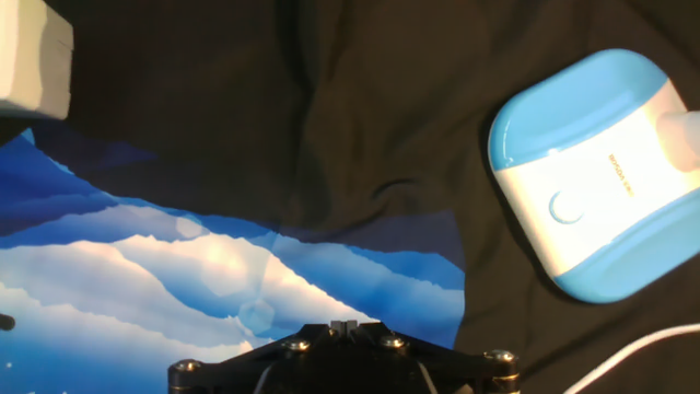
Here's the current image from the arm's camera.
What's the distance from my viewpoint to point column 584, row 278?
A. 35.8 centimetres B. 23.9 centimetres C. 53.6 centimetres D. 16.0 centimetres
A
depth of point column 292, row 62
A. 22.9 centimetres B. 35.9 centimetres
B
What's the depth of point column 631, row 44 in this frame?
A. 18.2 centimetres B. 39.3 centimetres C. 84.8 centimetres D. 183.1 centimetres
B
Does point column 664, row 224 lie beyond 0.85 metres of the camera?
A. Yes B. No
B
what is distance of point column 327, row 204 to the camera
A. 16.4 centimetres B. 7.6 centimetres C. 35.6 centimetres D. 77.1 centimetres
C
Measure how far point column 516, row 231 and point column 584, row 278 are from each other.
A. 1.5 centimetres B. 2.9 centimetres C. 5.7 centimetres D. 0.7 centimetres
C
